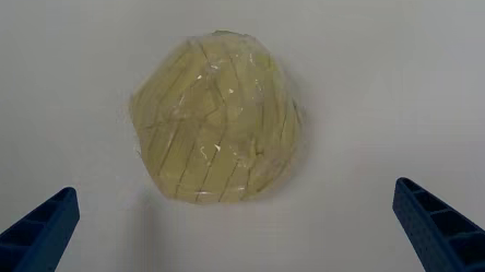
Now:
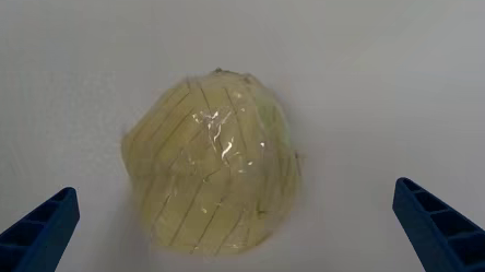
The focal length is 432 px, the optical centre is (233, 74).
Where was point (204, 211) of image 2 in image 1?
[205, 154]
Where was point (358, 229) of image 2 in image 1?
[367, 189]
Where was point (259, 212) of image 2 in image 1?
[257, 153]
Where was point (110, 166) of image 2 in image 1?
[122, 135]
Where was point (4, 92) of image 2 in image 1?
[23, 70]
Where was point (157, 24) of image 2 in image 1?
[163, 2]
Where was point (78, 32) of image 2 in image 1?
[89, 12]
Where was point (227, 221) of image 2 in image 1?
[227, 163]
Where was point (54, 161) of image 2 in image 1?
[69, 131]
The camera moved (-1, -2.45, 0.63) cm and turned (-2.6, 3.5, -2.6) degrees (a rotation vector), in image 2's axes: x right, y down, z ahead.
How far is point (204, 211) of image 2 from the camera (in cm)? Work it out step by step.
Same point in image 1: (205, 154)
Lens distortion: small
Without the rotation = (205, 154) rotated by (2.6, -3.5, 2.6) degrees = (176, 132)
Disparity in y = 132 - 211 = -79 px
Pixels from centre = 132 - 74 = 58 px
Depth = (focal length · move down - pixels from centre · move ahead) / disparity = (432 · (-2.45) - 58 · 0.63) / (-79) = (-1058.4 - 36.54) / (-79) = -1094.94 / (-79) = 13.9 cm
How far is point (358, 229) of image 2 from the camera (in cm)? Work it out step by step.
Same point in image 1: (367, 189)
Lens distortion: small
Without the rotation = (367, 189) rotated by (2.6, -3.5, 2.6) degrees = (333, 172)
Disparity in y = 172 - 229 = -57 px
Pixels from centre = 172 - 74 = 98 px
Depth = (focal length · move down - pixels from centre · move ahead) / disparity = (432 · (-2.45) - 98 · 0.63) / (-57) = (-1058.4 - 61.74) / (-57) = -1120.14 / (-57) = 19.7 cm
